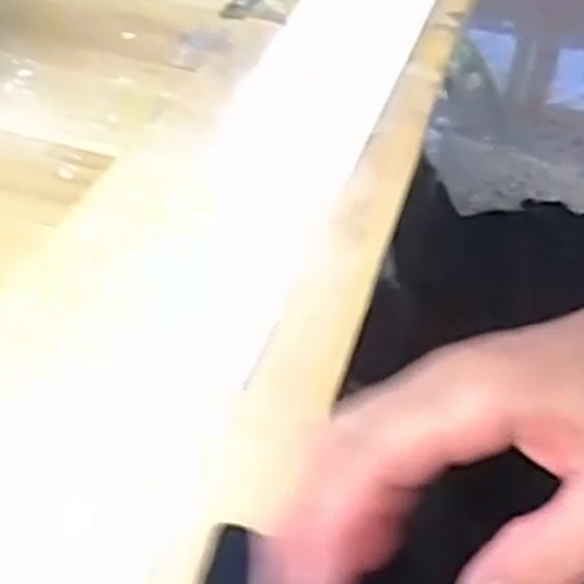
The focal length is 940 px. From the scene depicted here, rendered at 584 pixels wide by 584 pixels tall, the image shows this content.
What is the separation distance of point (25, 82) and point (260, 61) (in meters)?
0.14

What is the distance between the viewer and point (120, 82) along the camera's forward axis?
1.847 feet

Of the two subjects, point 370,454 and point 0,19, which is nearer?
point 370,454

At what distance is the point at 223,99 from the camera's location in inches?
21.50

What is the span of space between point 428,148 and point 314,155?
6.3 cm

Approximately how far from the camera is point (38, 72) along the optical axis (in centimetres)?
57.3

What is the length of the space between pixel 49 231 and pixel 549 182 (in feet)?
3.85

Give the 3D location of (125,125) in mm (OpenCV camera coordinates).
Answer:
(-95, -95, 538)

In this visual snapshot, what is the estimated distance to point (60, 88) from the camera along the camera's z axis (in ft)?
1.84

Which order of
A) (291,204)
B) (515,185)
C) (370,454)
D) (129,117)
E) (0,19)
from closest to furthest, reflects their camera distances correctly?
(370,454) → (291,204) → (129,117) → (0,19) → (515,185)

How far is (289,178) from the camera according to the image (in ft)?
1.65

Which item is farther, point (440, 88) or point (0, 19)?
point (0, 19)

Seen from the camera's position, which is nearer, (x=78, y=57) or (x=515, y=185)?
(x=78, y=57)

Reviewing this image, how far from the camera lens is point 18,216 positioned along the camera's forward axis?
0.49 meters

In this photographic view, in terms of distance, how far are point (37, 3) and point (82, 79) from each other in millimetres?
90

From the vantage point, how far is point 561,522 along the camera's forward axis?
0.781 feet

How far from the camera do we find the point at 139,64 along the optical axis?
0.57m

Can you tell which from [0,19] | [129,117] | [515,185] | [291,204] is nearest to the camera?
[291,204]

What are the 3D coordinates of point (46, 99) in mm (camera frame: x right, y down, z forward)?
(-144, -113, 553)

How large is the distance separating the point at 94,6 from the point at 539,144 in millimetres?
1091

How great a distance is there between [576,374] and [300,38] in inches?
15.32

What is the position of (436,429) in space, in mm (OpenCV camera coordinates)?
(37, 35, 239)

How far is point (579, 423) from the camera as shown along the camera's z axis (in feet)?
0.80
